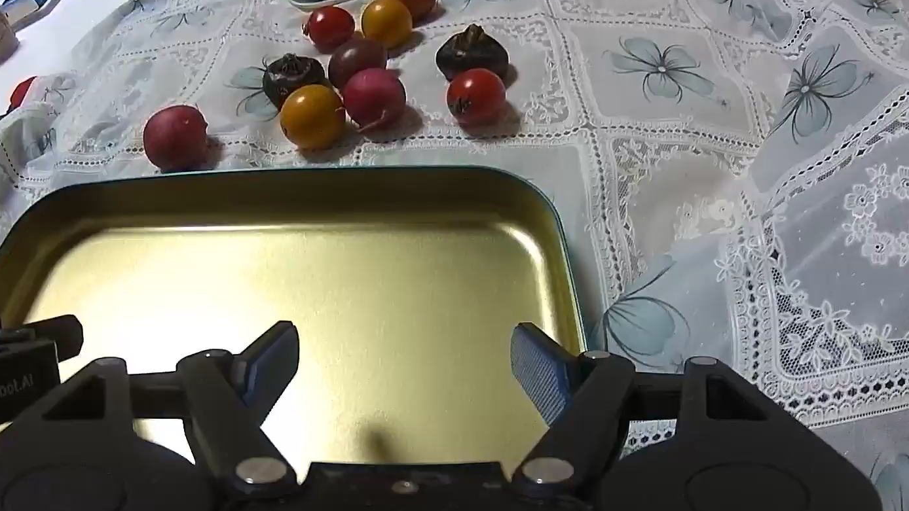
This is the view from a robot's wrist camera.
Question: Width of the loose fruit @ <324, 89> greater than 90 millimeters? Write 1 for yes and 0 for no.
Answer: 0

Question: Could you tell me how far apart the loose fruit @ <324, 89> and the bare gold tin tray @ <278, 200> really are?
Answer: ~73 millimeters

